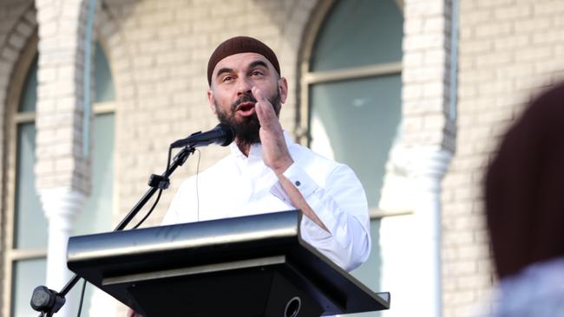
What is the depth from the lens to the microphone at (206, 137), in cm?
597.1
